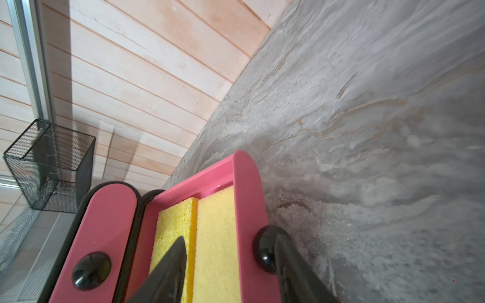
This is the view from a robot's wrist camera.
Which side of the frame should the yellow sponge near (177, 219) be slid toward to align with the gripper?
right
The black knob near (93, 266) is the goal: which vertical direction on screen gets the yellow sponge there?
down
Which way, left or right, should the yellow sponge be dragged across the image to reach the black knob?
left
Is it true that advancing the gripper 0.18 m would make its fingertips undershoot the yellow sponge?
no
